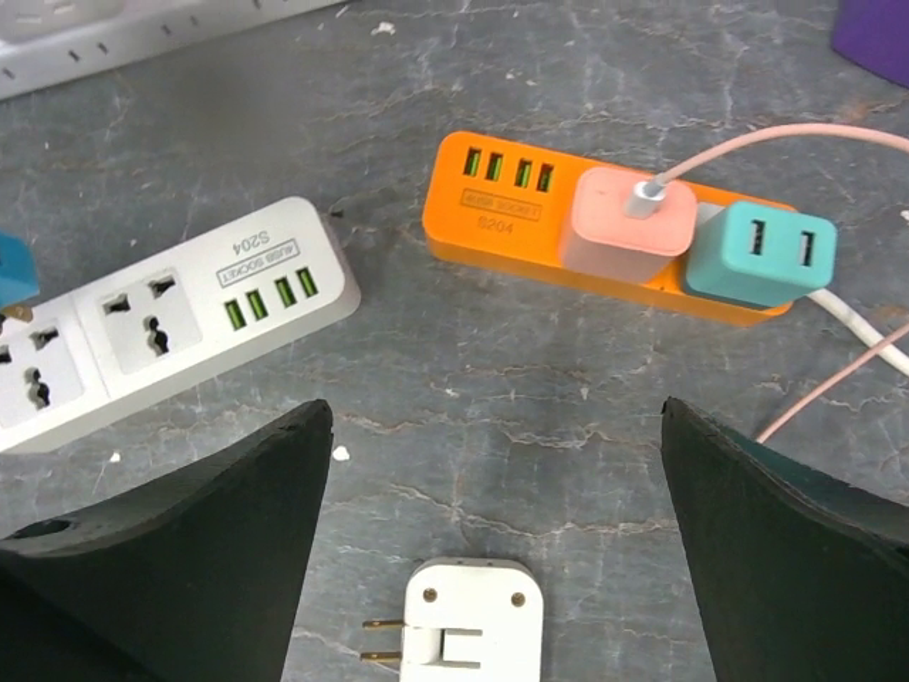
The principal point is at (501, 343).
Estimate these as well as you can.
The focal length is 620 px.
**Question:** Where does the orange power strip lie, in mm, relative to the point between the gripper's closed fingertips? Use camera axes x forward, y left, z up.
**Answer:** (103, 0, 70)

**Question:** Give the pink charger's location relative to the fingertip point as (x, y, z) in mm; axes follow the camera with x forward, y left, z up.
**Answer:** (61, -42, 59)

